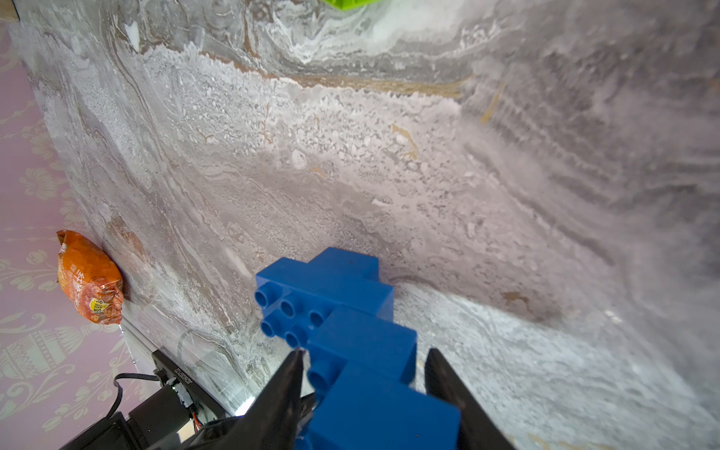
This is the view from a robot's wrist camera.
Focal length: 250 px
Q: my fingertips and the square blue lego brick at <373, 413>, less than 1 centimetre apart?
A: no
